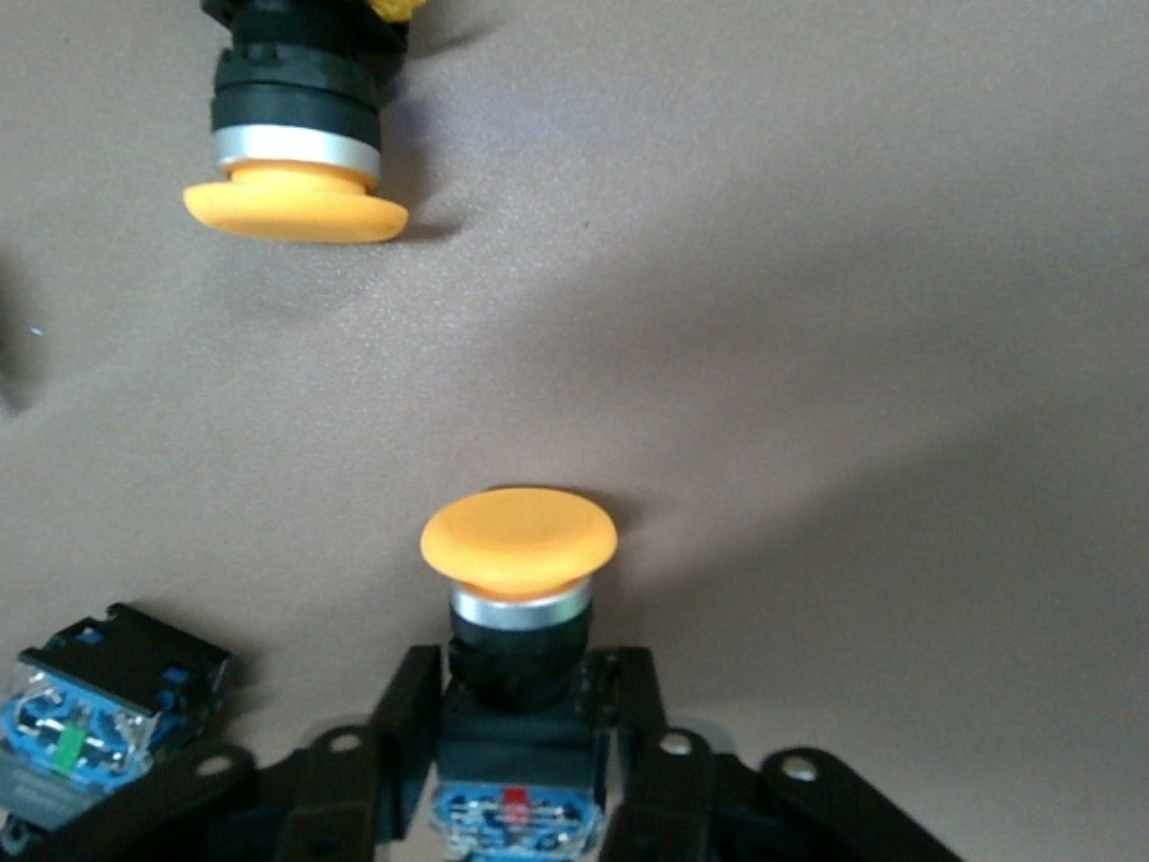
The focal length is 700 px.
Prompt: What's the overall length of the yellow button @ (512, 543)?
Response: About 0.039m.

